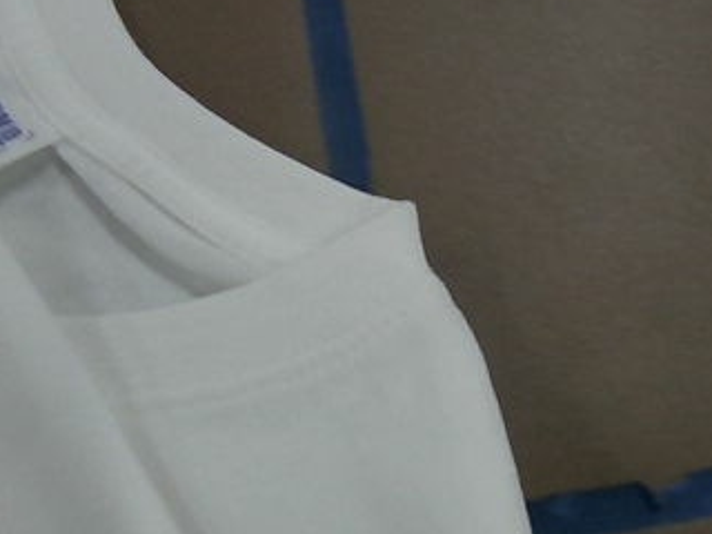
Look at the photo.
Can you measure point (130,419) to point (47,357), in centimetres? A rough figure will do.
2 cm

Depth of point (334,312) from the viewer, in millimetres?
215 mm

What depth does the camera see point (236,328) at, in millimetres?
217 mm

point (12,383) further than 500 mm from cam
no

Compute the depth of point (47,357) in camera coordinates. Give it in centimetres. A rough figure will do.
22 cm

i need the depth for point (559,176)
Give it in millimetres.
238 mm

